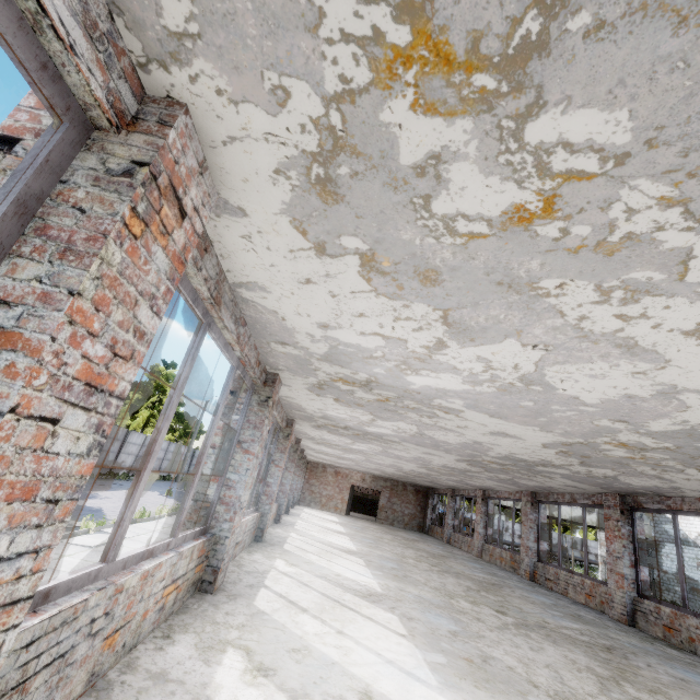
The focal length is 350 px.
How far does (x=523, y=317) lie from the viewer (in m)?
2.82

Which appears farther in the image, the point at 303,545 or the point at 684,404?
the point at 303,545

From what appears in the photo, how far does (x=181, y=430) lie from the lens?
46.4 metres

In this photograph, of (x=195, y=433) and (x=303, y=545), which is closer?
(x=303, y=545)

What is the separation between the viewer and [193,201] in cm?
198

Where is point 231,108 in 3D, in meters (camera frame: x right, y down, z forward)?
(-0.57, -1.17, 1.69)

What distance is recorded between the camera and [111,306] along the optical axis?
1514mm

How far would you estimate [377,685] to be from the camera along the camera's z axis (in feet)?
11.1

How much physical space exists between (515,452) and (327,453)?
11.7 m

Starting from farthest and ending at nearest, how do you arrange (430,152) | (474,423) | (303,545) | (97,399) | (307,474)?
(307,474)
(303,545)
(474,423)
(430,152)
(97,399)

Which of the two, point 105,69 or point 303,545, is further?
point 303,545

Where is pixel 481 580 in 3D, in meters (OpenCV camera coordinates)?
(4.10, 7.16, 10.89)

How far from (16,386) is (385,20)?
5.93 ft

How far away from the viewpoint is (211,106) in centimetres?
171

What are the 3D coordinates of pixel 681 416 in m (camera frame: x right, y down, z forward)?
(3.78, 0.75, 3.98)

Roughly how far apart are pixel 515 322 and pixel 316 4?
8.02 feet

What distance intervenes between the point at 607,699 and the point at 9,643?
6156mm

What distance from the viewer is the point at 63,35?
1250mm

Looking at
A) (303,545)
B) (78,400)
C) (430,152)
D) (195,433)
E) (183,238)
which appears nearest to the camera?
(78,400)

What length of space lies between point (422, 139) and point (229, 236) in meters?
1.62

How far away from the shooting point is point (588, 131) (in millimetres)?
1455

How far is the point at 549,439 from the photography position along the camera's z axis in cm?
614

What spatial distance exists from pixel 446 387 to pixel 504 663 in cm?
373
